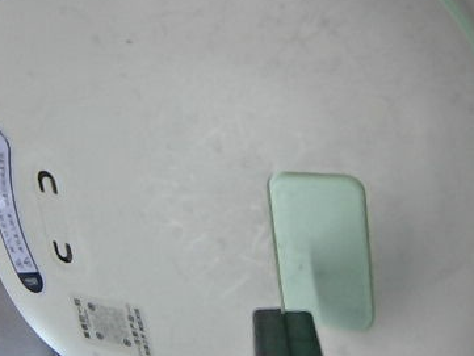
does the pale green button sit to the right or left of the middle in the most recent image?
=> right
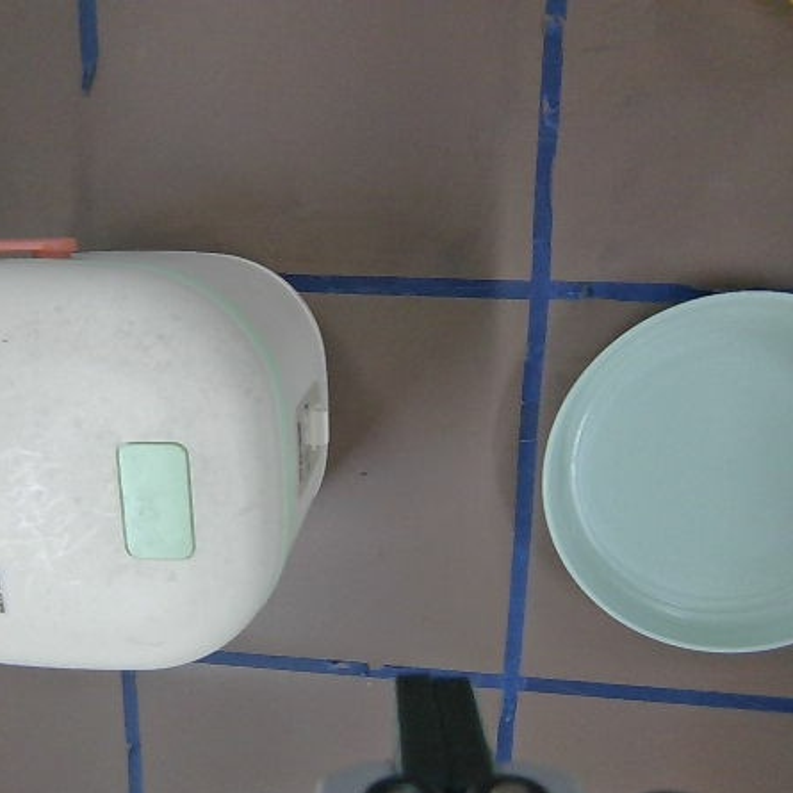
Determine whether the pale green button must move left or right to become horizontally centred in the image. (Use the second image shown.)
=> right
